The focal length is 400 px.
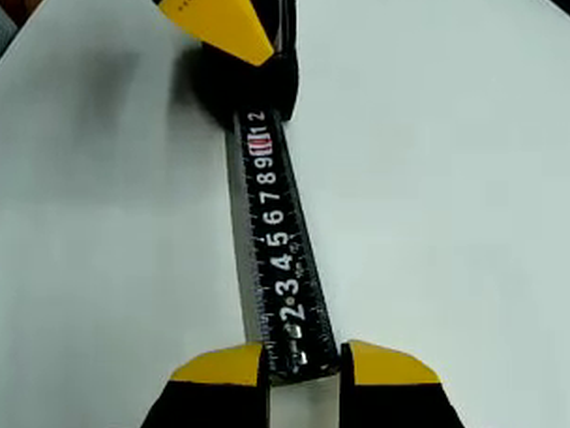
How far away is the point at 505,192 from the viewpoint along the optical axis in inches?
7.09

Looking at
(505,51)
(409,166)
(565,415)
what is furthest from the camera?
(505,51)

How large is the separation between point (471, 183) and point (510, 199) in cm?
2.3

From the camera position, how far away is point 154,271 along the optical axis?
0.156 m

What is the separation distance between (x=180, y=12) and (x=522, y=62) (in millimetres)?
246

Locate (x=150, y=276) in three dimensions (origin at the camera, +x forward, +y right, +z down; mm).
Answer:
(154, -54, 27)

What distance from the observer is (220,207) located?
0.569ft

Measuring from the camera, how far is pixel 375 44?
24.4 centimetres

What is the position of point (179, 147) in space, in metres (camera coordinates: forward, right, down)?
(0.192, -0.053, -0.032)

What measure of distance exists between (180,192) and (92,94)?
0.339 feet

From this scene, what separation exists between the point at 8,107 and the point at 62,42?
82 mm

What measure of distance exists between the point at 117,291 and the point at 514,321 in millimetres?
163

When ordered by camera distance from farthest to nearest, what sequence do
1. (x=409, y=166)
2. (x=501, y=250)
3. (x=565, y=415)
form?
(x=409, y=166) > (x=501, y=250) > (x=565, y=415)

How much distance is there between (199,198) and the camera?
175 mm

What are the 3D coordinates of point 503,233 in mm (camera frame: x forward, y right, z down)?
(167, 102, 13)

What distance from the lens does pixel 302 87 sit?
217mm

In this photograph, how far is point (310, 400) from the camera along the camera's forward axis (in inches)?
5.11

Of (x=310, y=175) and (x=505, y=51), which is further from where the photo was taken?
(x=505, y=51)

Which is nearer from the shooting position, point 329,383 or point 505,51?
point 329,383

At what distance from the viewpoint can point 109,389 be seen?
12.9 centimetres

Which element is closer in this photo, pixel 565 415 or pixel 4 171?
pixel 565 415

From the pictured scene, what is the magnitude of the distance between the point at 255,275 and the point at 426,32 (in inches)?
8.78

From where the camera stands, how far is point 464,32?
0.854 ft
